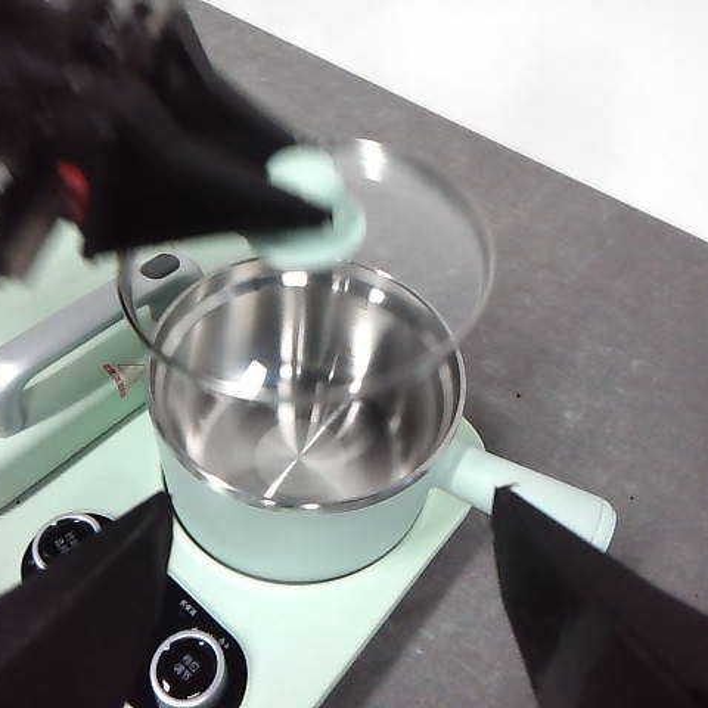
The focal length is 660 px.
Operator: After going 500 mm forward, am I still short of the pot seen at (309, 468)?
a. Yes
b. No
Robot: b
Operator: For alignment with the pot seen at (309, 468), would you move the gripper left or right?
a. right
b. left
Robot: b
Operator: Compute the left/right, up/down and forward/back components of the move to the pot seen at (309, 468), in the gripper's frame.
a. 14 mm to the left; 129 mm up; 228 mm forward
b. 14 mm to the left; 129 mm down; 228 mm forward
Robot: b
